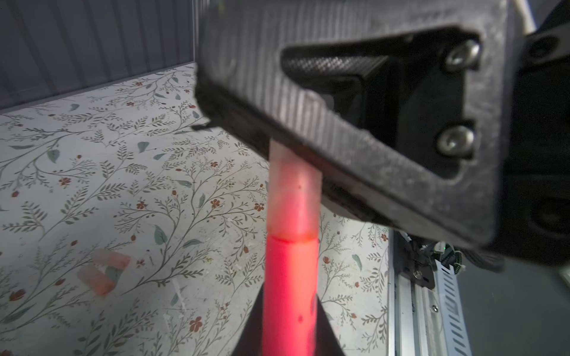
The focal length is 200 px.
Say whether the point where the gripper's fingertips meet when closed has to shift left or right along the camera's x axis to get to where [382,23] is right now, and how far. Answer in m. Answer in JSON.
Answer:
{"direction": "right", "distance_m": 0.023}

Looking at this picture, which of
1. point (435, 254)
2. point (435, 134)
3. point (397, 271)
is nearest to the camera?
point (435, 134)

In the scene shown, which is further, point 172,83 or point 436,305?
point 172,83

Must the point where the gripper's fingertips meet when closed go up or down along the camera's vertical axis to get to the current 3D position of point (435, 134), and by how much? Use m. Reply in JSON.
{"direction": "up", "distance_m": 0.062}

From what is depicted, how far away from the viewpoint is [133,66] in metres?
0.55

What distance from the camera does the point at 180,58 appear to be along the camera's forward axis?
0.66m

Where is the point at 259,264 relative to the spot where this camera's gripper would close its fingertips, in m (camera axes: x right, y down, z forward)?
(-0.037, 0.069, 0.201)

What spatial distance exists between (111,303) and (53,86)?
0.47 m

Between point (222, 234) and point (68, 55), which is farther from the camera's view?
point (68, 55)

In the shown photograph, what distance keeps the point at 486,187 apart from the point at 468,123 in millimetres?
16

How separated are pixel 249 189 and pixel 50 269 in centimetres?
26.4

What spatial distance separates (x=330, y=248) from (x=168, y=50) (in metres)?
0.70

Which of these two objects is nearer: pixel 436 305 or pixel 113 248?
pixel 113 248

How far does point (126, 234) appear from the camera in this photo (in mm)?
272

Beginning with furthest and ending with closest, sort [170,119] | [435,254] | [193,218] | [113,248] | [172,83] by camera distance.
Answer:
[172,83] → [170,119] → [435,254] → [193,218] → [113,248]

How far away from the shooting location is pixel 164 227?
11.51 inches

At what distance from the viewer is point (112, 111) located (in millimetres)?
418

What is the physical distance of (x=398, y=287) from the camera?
33.4 cm

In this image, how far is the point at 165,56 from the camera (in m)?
0.61

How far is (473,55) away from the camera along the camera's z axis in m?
0.05

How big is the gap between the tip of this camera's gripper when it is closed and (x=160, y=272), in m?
0.23

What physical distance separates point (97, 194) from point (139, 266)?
13.3 cm

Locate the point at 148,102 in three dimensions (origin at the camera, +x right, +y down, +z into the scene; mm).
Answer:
(-321, -165, 467)

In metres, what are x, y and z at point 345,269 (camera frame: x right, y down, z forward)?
(0.099, 0.141, 0.328)

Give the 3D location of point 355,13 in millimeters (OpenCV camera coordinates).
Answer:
(16, -35, 45)

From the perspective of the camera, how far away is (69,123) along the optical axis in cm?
36.7
